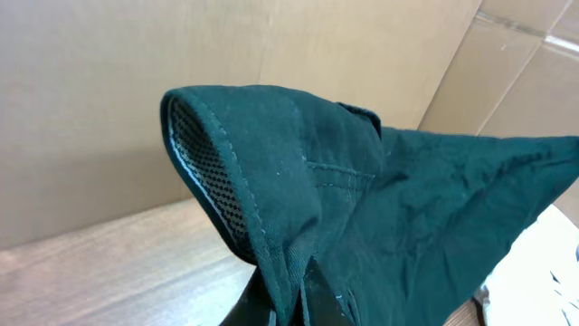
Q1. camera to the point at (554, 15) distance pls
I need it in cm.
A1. 67.3 cm.

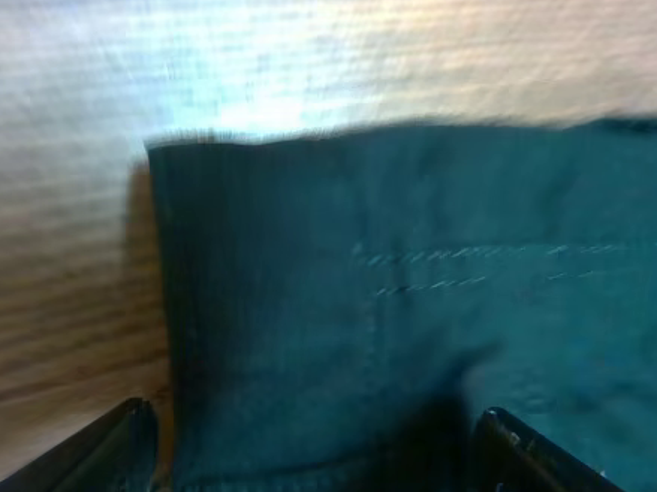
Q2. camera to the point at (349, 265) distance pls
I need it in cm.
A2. 11.2 cm.

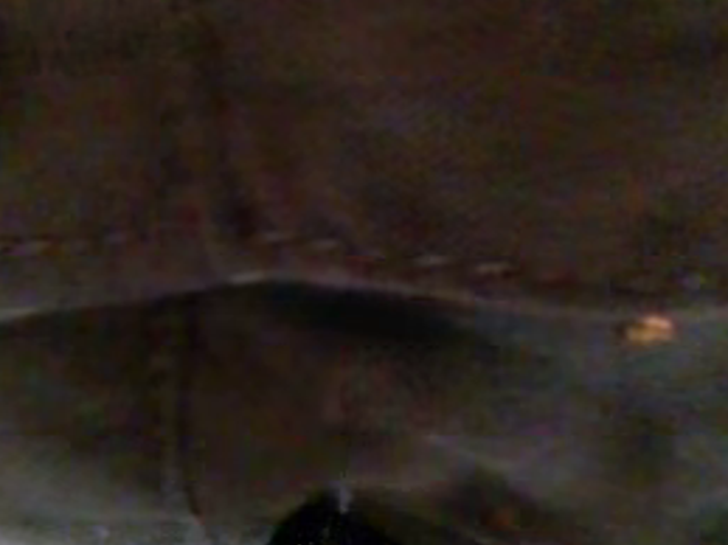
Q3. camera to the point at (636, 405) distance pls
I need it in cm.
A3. 10.0 cm.

